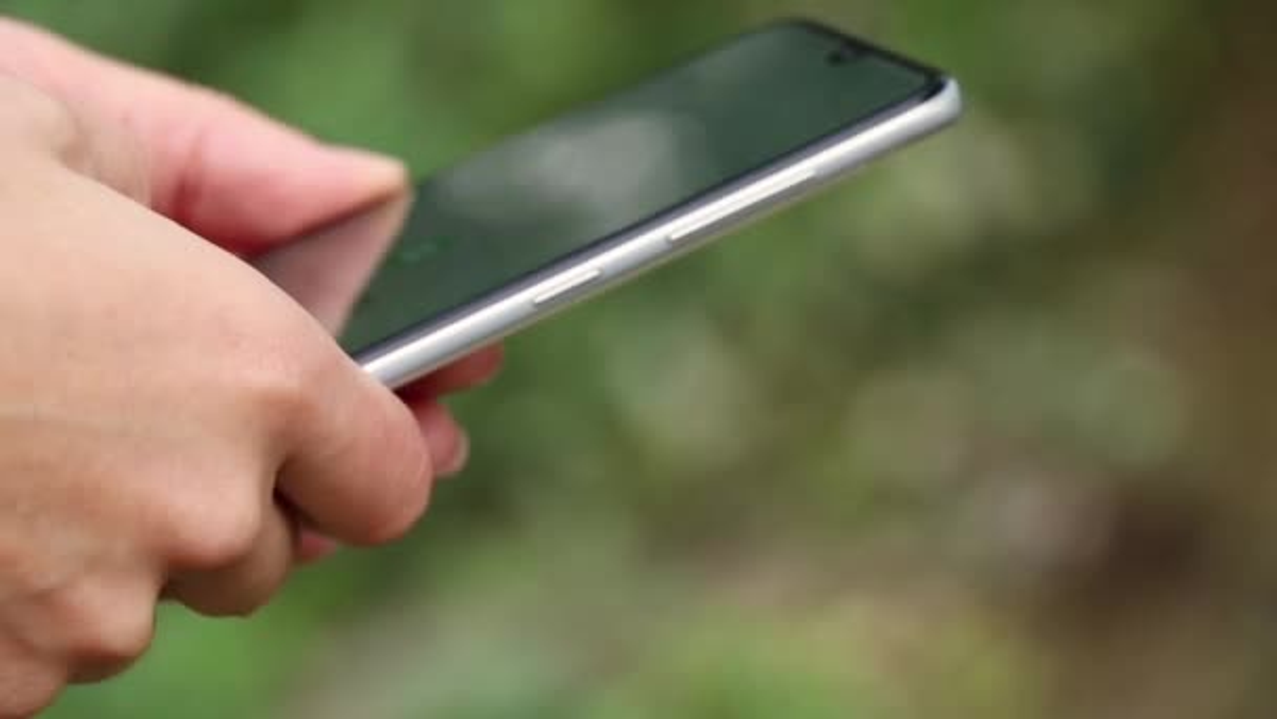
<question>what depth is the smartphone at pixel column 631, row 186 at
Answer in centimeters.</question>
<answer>Approximately 34.6 cm</answer>
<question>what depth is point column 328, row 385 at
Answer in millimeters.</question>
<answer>Approximately 299 mm</answer>
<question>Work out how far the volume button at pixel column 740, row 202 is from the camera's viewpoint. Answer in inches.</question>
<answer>Approximately 12.9 in</answer>
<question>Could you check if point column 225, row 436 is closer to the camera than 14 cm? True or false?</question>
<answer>False</answer>
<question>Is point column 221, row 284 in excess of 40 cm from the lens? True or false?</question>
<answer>False</answer>
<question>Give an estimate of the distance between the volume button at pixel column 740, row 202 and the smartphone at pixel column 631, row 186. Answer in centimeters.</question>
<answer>Approximately 2.5 cm</answer>
